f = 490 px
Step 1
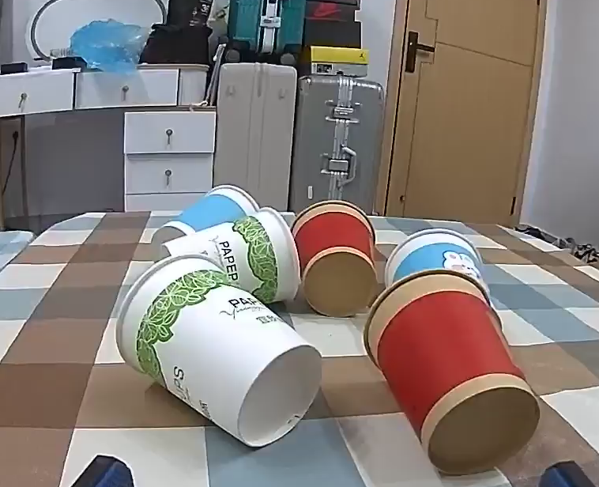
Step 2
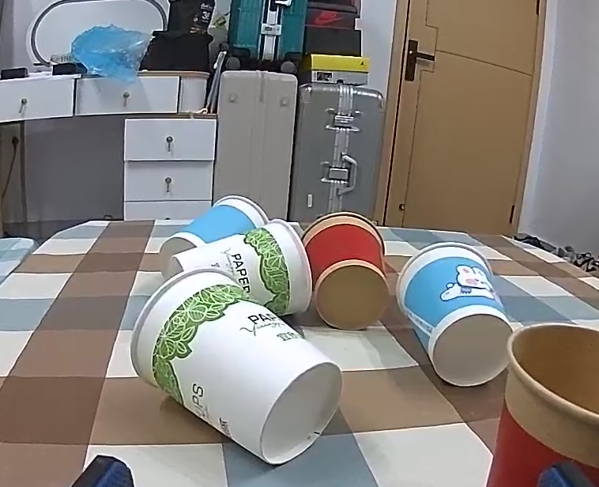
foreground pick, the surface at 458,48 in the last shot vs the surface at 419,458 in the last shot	The surface at 419,458 in the last shot.
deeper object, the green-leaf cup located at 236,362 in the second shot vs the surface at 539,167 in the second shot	The surface at 539,167 in the second shot.
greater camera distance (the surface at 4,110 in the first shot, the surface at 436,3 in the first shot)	The surface at 436,3 in the first shot.
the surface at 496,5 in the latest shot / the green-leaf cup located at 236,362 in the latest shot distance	10.2 feet.
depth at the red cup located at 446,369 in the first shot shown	0.7 feet.
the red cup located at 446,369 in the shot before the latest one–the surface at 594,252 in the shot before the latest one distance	8.6 feet.
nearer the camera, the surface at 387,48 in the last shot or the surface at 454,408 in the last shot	The surface at 454,408 in the last shot.
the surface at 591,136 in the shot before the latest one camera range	8.2 feet.
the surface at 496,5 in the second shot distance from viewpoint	8.6 feet.
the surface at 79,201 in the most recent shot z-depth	7.5 feet.
